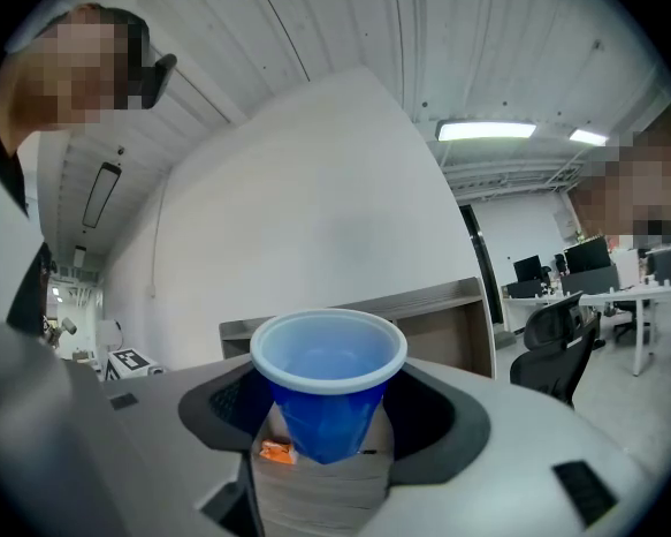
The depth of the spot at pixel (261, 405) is 6.8 cm.
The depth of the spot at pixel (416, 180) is 61.0 cm.
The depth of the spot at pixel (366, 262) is 59.9 cm.
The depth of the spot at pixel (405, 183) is 61.7 cm.
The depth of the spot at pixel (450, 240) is 54.5 cm.
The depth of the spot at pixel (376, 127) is 69.7 cm.
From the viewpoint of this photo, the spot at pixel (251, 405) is 6.1 cm away.
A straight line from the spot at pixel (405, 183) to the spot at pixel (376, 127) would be 36.5 cm long.
